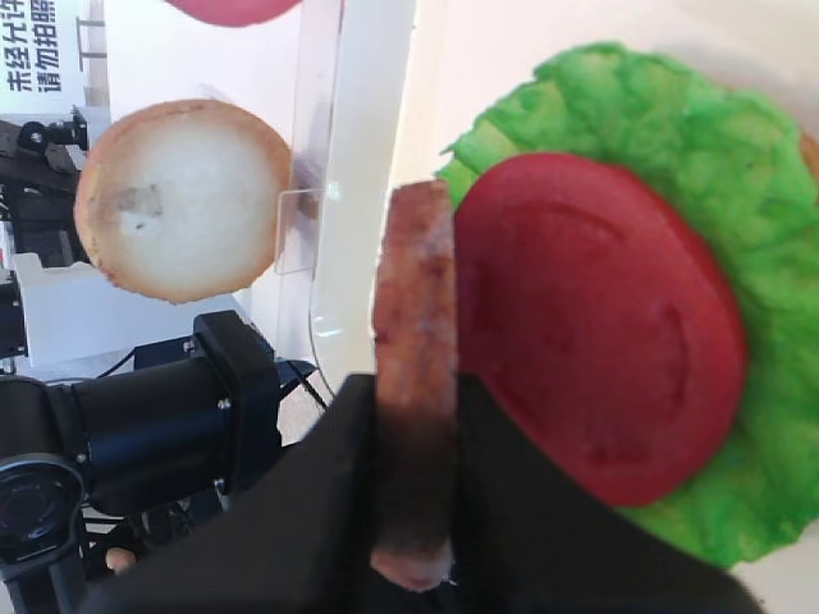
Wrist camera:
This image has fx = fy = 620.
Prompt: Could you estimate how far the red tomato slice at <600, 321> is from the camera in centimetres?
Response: Around 13.8 cm.

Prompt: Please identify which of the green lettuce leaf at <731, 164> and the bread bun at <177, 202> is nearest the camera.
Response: It's the green lettuce leaf.

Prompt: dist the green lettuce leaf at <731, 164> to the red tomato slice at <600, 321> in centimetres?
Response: Close to 4.1 cm.

